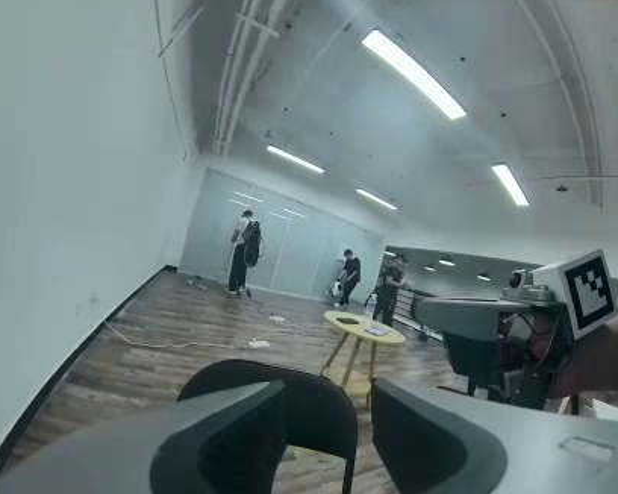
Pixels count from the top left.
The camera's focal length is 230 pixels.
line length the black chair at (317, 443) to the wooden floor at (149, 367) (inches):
59.7
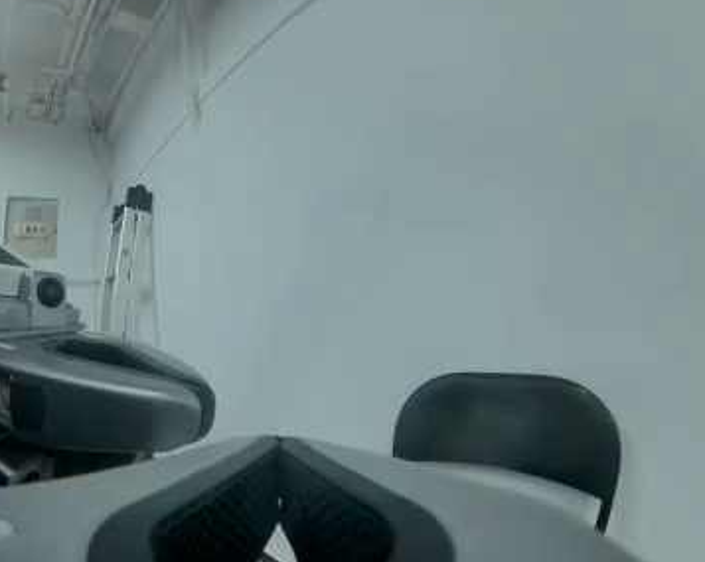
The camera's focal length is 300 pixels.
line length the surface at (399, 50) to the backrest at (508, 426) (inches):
32.9
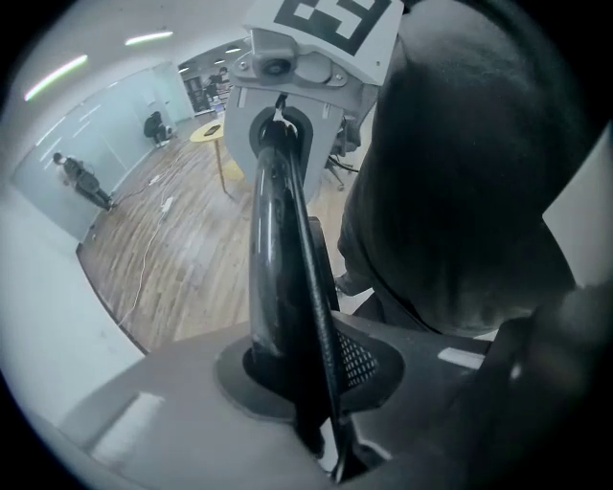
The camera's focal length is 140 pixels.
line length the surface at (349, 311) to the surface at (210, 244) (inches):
49.5
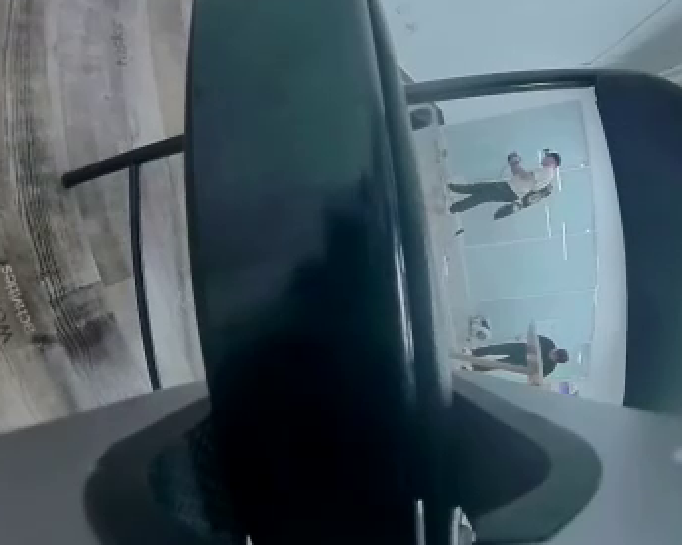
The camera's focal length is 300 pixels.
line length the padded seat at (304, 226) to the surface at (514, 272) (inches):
206.8
